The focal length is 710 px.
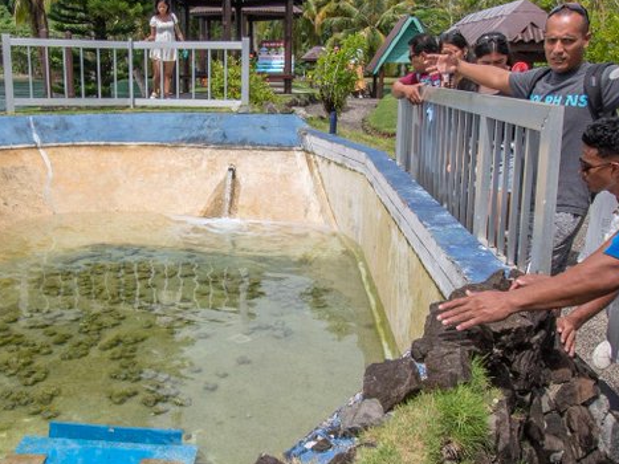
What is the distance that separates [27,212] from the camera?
9.42m

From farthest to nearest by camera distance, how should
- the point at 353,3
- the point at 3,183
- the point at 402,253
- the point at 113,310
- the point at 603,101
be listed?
the point at 353,3 → the point at 3,183 → the point at 113,310 → the point at 402,253 → the point at 603,101

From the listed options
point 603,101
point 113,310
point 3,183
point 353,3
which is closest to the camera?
point 603,101

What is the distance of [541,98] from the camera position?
4331 mm

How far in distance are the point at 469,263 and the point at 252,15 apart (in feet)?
66.2

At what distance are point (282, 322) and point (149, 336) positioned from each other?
1.17m

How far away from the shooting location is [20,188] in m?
9.46

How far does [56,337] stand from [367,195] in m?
3.39

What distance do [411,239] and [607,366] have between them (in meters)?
1.47

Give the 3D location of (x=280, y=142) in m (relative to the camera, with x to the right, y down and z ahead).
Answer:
(-0.48, -1.34, 10.62)

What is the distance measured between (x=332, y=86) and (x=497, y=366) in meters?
15.0

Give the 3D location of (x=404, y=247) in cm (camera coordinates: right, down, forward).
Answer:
(64, 11, 501)

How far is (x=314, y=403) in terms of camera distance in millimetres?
4665

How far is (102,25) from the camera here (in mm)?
20168

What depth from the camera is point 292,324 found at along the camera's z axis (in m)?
6.18

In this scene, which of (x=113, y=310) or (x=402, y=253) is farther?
(x=113, y=310)

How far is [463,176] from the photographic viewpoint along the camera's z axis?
15.6 ft

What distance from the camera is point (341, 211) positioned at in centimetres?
914

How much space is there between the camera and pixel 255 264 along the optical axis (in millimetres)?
8021

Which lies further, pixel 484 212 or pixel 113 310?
pixel 113 310

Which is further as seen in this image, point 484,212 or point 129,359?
point 129,359

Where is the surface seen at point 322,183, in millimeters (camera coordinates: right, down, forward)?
(142, -666, 9837)

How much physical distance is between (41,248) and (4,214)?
1116 mm
